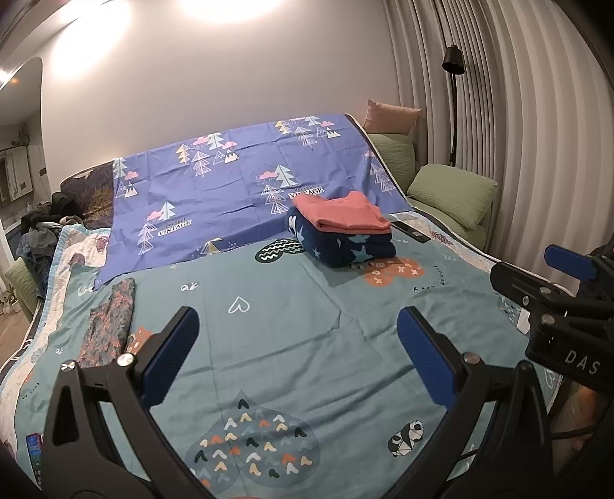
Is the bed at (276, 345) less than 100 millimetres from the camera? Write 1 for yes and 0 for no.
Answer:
0
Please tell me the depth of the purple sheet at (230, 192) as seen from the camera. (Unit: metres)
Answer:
0.956 metres from the camera.
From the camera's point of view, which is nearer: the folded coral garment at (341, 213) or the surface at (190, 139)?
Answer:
The folded coral garment at (341, 213), I think.
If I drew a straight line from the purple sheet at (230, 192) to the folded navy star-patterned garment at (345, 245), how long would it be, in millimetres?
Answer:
Approximately 654 millimetres.
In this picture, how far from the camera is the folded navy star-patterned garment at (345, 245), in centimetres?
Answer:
It's roughly 47.6 centimetres from the lens.
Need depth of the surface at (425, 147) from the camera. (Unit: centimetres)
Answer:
126.7 centimetres from the camera.
